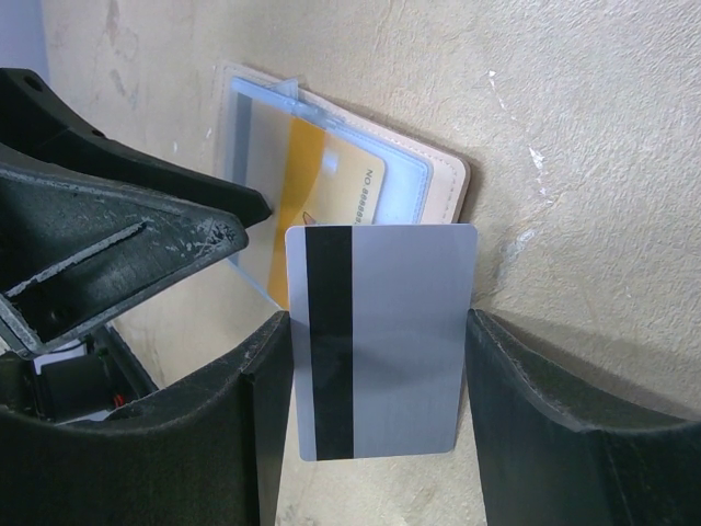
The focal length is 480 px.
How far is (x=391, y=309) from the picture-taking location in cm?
13.8

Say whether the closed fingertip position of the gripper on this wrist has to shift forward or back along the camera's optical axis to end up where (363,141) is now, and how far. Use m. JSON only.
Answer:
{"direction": "forward", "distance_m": 0.023}

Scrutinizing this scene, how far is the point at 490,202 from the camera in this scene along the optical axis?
0.138 m

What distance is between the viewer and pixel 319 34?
0.625ft

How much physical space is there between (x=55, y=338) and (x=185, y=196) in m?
0.075

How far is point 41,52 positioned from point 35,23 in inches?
1.26

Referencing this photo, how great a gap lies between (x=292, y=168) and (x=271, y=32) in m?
0.064

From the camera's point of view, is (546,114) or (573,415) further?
(546,114)

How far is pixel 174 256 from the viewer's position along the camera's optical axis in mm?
177

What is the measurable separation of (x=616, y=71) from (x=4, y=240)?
0.196 meters

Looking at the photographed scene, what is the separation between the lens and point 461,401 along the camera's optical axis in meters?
0.157

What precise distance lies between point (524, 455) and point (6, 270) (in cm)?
17.5

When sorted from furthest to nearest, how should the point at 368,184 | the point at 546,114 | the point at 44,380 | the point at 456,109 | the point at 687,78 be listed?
the point at 44,380 → the point at 368,184 → the point at 456,109 → the point at 546,114 → the point at 687,78

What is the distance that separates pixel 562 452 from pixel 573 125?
85mm

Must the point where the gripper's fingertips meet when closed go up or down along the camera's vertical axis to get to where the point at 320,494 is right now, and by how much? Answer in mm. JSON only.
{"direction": "down", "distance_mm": 101}

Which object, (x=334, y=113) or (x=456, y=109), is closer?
(x=456, y=109)

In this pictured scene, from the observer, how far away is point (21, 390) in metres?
0.451

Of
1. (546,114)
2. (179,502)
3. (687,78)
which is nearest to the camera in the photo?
(179,502)

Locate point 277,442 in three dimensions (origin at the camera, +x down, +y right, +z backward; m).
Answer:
(0.044, -0.018, -0.118)

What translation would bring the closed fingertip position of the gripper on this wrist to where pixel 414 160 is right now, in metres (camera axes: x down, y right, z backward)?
(-0.051, 0.012, -0.006)

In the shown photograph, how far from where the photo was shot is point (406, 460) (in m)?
0.185

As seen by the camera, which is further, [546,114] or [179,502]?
[546,114]

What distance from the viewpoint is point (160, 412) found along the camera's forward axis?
0.073 metres

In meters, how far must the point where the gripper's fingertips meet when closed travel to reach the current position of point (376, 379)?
0.019

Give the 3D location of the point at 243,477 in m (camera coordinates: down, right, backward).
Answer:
(0.040, -0.020, -0.090)

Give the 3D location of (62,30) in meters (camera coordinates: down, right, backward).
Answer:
(-0.243, -0.299, -0.519)

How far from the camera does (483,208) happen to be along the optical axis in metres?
0.141
